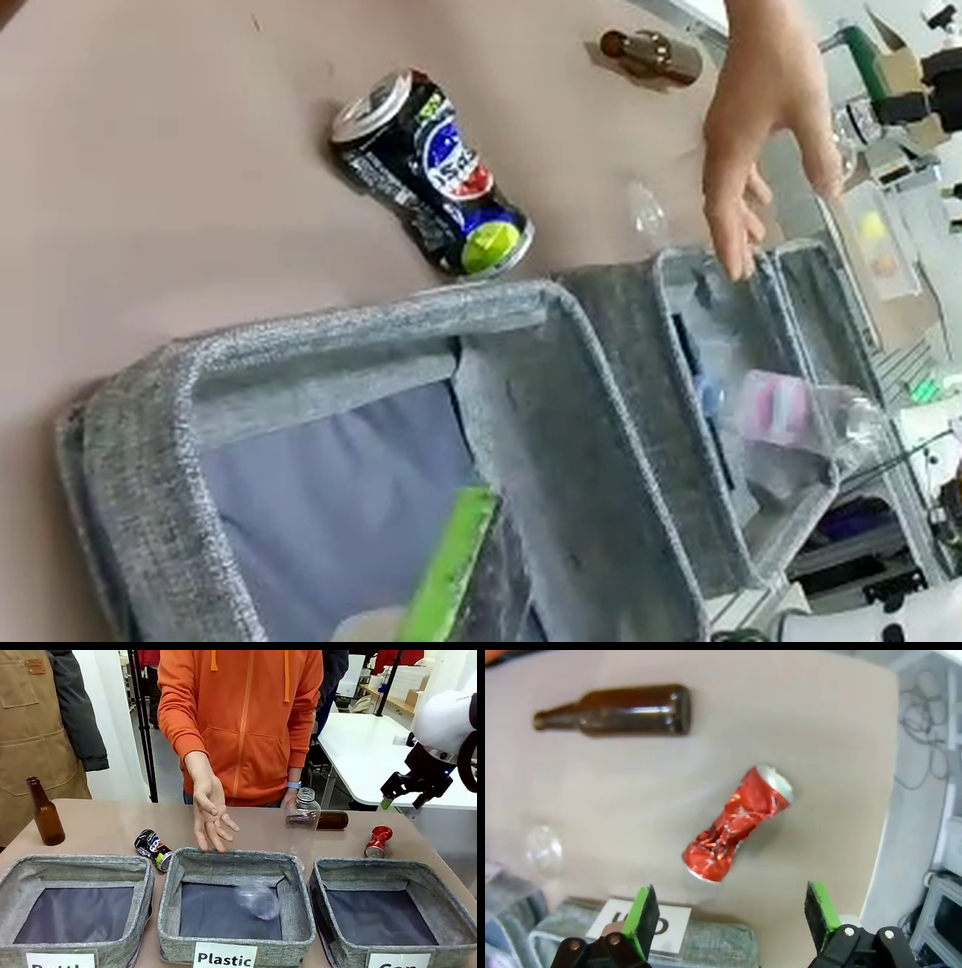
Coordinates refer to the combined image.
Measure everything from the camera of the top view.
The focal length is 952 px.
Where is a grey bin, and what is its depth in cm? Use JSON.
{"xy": [119, 436], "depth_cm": 27.5}
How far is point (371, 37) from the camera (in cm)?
59.3
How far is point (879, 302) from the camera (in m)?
2.429
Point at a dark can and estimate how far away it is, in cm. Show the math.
Location: (434, 176)
Edges: (392, 210), (479, 152)
Size in pixels = sqrt((479 - 392)**2 + (210 - 152)**2) = 105 px
Real size ~ 6.0 cm
Depth = focal length * real size / size in pixels = 952 * 6.0 / 105 = 54.4 cm
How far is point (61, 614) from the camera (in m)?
0.275
